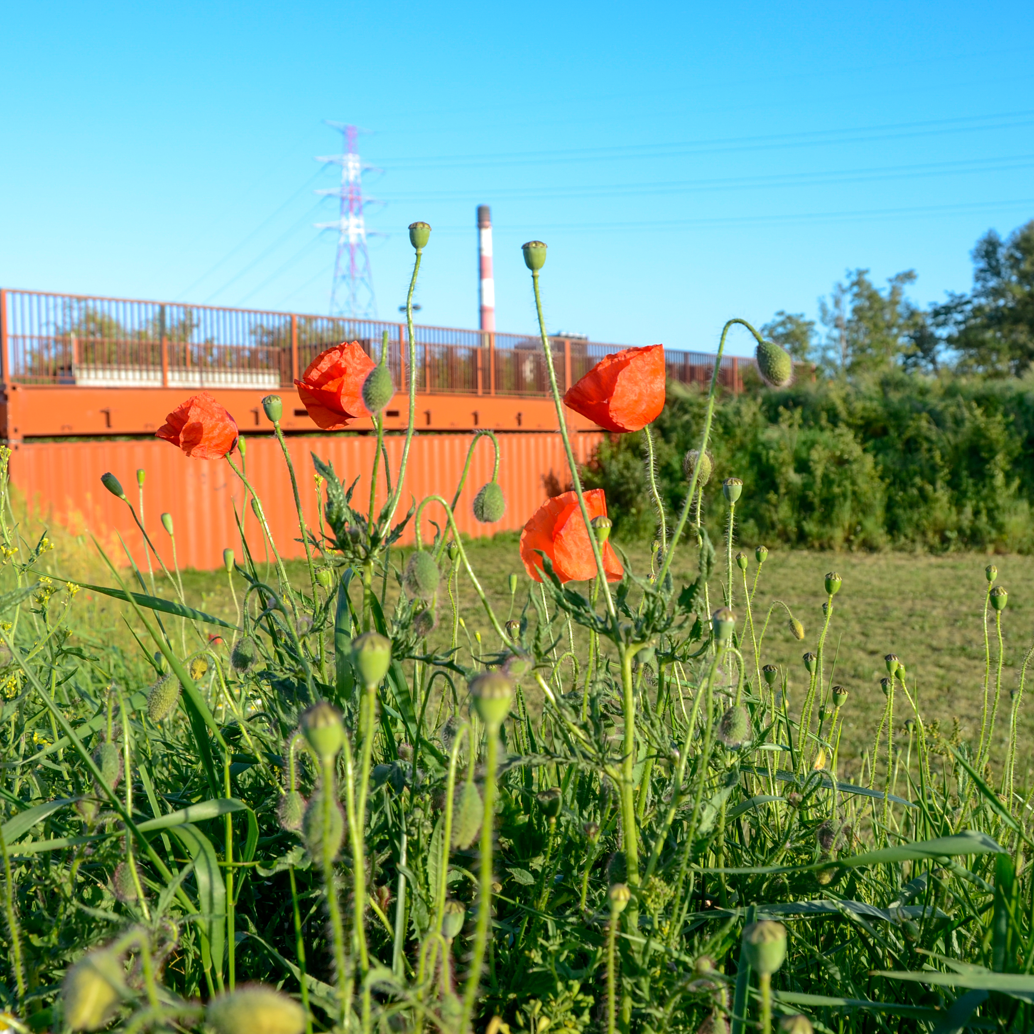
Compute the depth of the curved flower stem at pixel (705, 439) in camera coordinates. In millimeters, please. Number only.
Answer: 709
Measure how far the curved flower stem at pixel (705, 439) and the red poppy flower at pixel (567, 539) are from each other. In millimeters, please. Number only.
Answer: 99
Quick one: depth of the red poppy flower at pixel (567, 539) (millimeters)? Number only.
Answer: 726
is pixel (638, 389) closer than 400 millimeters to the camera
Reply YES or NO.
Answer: NO.
